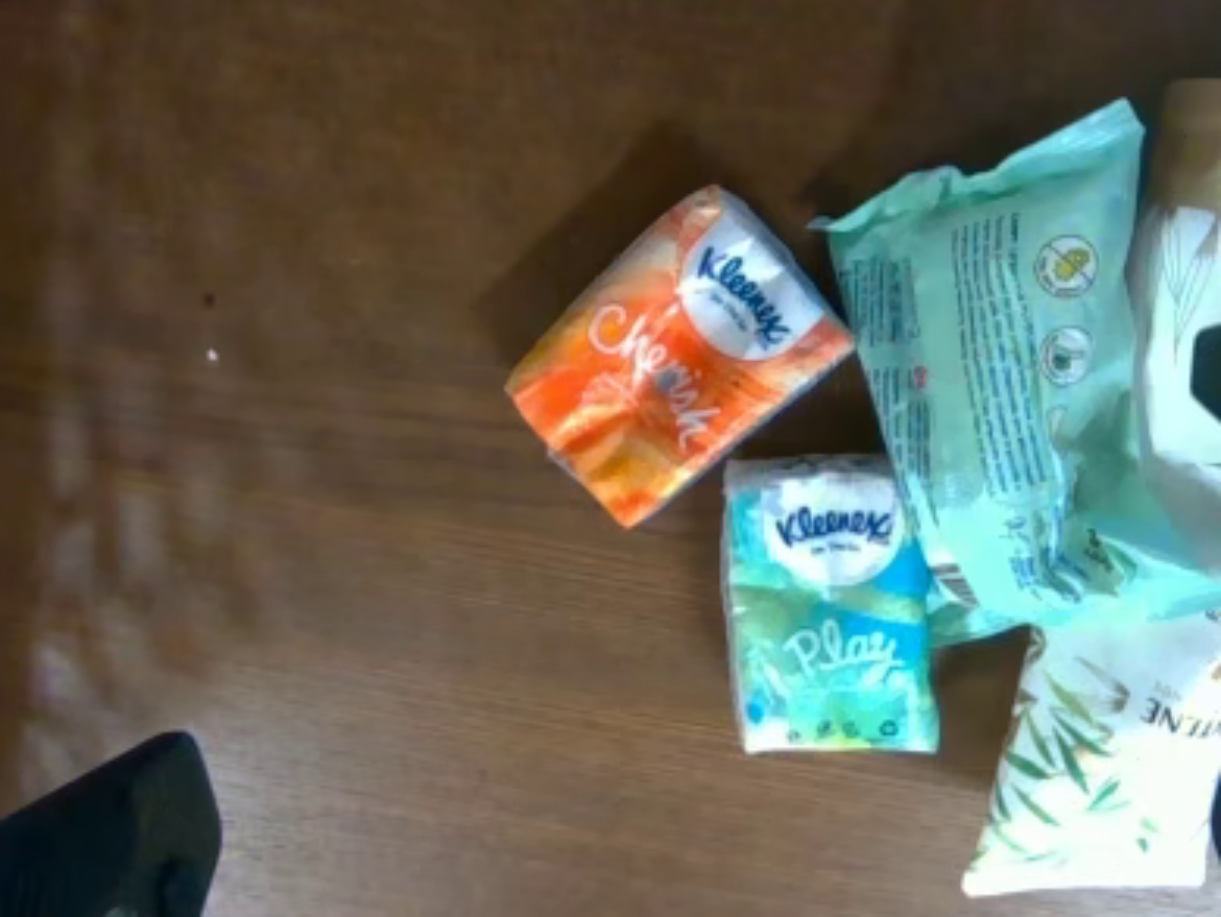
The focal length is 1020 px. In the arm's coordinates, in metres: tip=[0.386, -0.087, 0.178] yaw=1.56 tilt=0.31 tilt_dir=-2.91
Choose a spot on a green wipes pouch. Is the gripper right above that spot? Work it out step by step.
Green wipes pouch: pixel (828, 574)
Where the gripper would land: (769, 455)
Error right in the picture: about 0.016 m
Error up in the picture: about -0.028 m
Picture right, in the arm's axes = (cos(yaw), sin(yaw)) = (cos(1.56), sin(1.56)) = (0.011, 1.000)
Picture up, in the arm's axes = (-sin(yaw), cos(yaw)) = (-1.000, 0.011)
Move = error right * picture right + error up * picture up = 0.016 * (0.011, 1.000) + (-0.028) * (-1.000, 0.011) = (0.028, 0.016) m
Target = tip + move = (0.386, -0.087) + (0.028, 0.016) = (0.414, -0.071) m
Distance to move = sqrt(0.028^2 + 0.016^2) = 0.032 m
Lined up (within 0.02 m)? 0.032 >= 0.02, so no
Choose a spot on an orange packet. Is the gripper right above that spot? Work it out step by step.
Orange packet: pixel (702, 333)
Where the gripper would land: (769, 455)
Error right in the picture: about -0.016 m
Error up in the picture: about 0.031 m
Picture right, in the arm's axes = (cos(yaw), sin(yaw)) = (cos(1.56), sin(1.56)) = (0.011, 1.000)
Picture up, in the arm's axes = (-sin(yaw), cos(yaw)) = (-1.000, 0.011)
Move = error right * picture right + error up * picture up = -0.016 * (0.011, 1.000) + 0.031 * (-1.000, 0.011) = (-0.031, -0.016) m
Target = tip + move = (0.386, -0.087) + (-0.031, -0.016) = (0.355, -0.103) m
Distance to move = sqrt((-0.031)^2 + (-0.016)^2) = 0.035 m
Lined up (within 0.02 m)? 0.035 >= 0.02, so no
